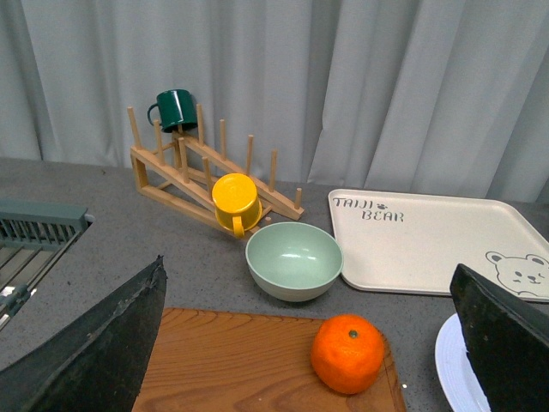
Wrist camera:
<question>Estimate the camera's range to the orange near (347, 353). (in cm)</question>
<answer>Depth: 32.9 cm.</answer>
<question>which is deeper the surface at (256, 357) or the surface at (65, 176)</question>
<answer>I'd go with the surface at (65, 176).</answer>
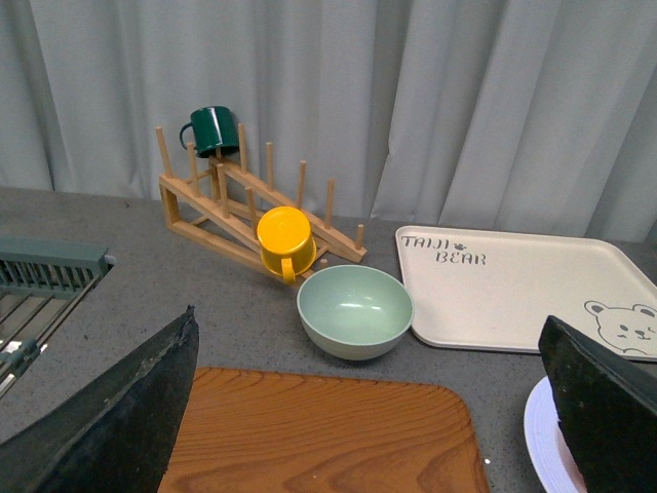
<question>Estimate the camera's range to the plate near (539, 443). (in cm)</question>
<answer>Depth: 37.1 cm.</answer>
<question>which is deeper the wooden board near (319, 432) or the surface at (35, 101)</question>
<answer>I'd go with the surface at (35, 101).</answer>
